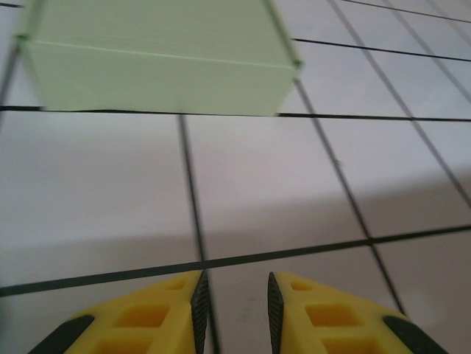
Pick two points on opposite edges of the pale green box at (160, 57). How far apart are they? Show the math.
Physical size: about 14.8 cm
Endpoints: (25, 57), (298, 57)
Size in pixels = 298 - 25 = 273 px
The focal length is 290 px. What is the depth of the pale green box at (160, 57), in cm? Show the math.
Depth = focal length * physical size / size in pixels = 290 * 14.8 / 273 = 15.7 cm
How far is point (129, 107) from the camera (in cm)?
17.6
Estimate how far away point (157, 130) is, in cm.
17.7
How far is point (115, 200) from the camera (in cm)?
14.6
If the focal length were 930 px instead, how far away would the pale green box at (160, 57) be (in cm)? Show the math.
Depth = focal length * physical size / size in pixels = 930 * 14.8 / 273 = 50.4 cm
